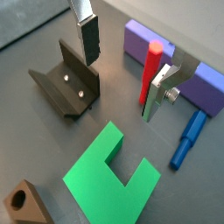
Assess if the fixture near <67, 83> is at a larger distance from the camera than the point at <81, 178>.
Yes
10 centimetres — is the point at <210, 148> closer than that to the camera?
No
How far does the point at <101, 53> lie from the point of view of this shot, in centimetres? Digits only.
35.2
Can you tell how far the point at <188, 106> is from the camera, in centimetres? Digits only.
28.2
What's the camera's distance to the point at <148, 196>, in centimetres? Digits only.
18.3
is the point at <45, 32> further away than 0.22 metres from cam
Yes
